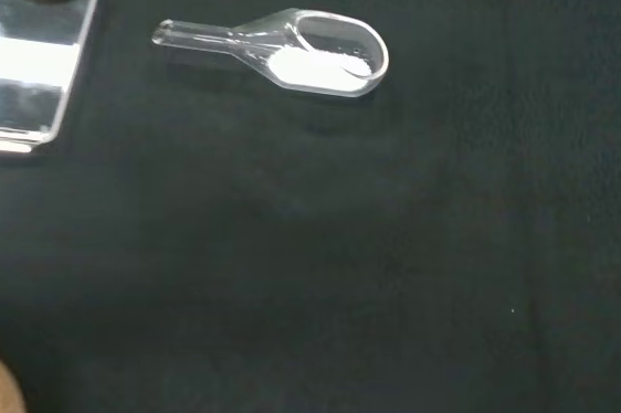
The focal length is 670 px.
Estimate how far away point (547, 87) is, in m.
0.325
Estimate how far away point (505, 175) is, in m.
0.298
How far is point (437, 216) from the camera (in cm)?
28.6
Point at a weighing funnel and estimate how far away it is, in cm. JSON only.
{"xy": [306, 51], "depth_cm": 31.7}
